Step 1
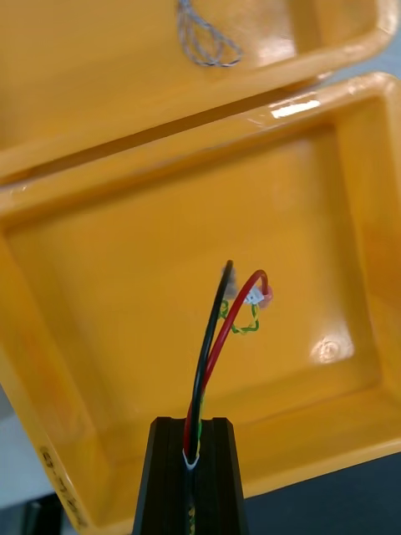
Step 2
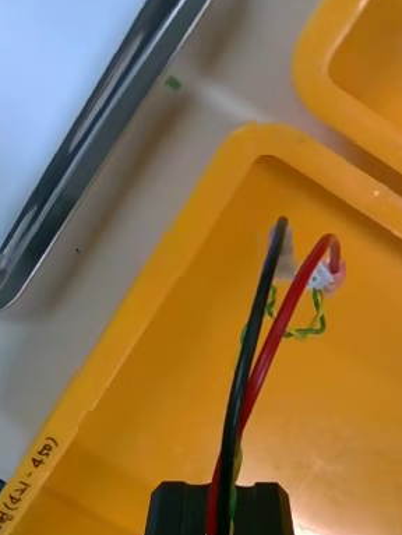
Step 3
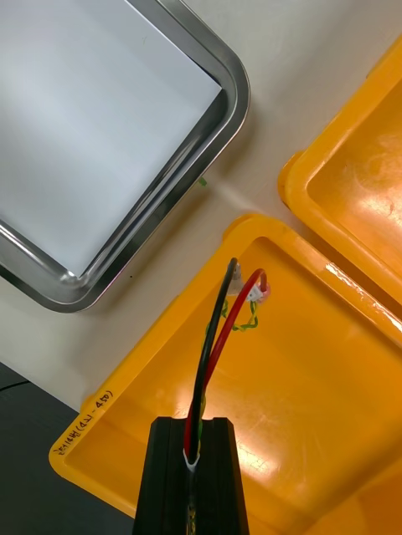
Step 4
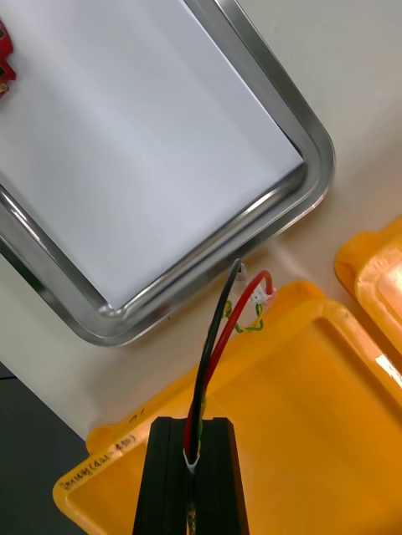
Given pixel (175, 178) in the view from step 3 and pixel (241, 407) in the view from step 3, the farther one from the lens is pixel (241, 407) in the view from step 3.
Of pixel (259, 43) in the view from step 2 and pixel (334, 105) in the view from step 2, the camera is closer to pixel (334, 105) in the view from step 2.
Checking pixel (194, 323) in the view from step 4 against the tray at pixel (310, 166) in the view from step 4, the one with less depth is the tray at pixel (310, 166) in the view from step 4.
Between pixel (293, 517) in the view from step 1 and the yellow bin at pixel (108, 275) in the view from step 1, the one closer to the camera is the yellow bin at pixel (108, 275) in the view from step 1.
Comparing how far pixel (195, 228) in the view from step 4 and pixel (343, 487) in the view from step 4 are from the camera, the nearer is pixel (195, 228) in the view from step 4.
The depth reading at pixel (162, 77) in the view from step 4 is 255 mm.
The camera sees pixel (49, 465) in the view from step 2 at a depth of 297 mm.
